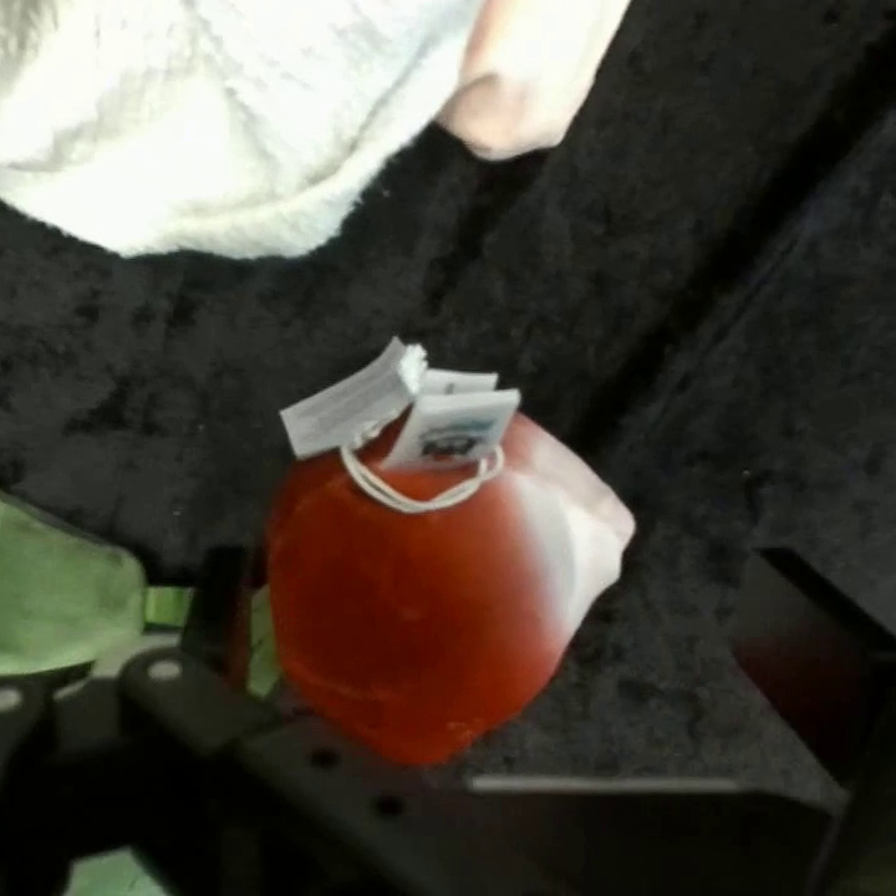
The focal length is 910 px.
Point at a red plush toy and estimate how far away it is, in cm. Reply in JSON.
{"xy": [396, 611], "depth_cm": 17.1}
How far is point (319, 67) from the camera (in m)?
0.149
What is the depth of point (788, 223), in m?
0.229
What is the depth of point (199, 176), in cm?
18.5
